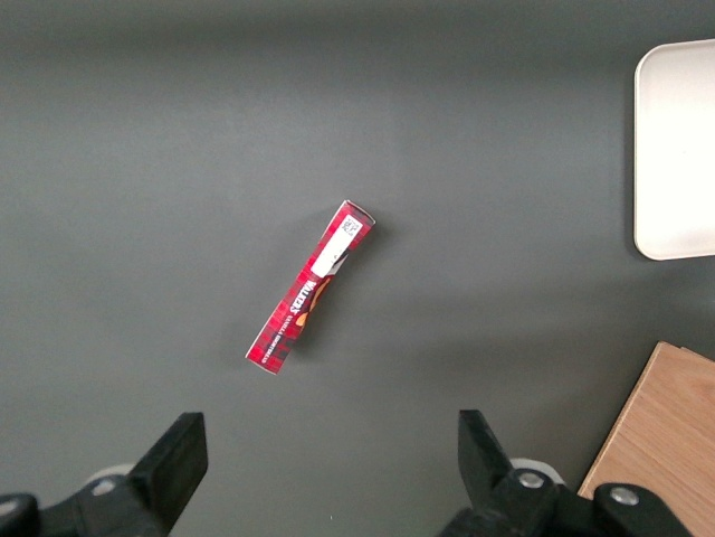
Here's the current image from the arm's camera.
The depth of the spot at pixel (x=493, y=45) is 51.3 cm.
The z-distance from the camera to the spot at pixel (x=336, y=500) is 62.0 cm.
The z-distance from the camera to the spot at pixel (x=122, y=228) is 55.1 cm.
Comparing the spot at pixel (x=200, y=163) and the spot at pixel (x=203, y=515), the smaller distance from the camera belongs to the spot at pixel (x=200, y=163).
Relative to the camera, the spot at pixel (x=93, y=218) sits at a depth of 54.9 cm.
Along the camera's viewing axis, the spot at pixel (x=632, y=441) is 55.0 cm out.
